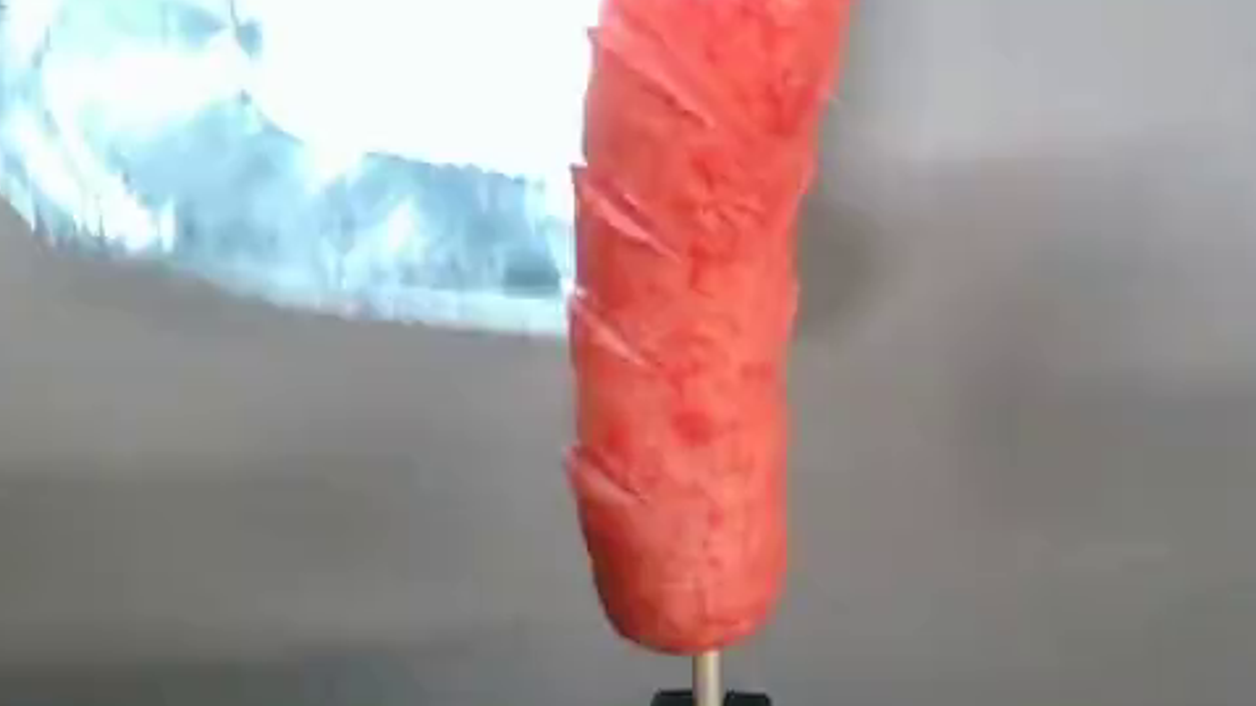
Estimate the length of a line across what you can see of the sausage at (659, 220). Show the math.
Actual span ≈ 2.2 cm
Opposite edges: (578, 211), (792, 237)
Apparent span = √((792 - 578)² + (237 - 211)²) = 216 px
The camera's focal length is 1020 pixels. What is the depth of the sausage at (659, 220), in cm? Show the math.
Distance from the camera = focal length · actual span / apparent span = 1020 · 2.2 / 216 = 10.4 cm
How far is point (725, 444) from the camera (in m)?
0.11
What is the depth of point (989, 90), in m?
0.22
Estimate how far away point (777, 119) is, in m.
0.10
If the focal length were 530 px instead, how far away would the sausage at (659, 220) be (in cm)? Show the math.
Distance from the camera = focal length · actual span / apparent span = 530 · 2.2 / 216 = 5.4 cm
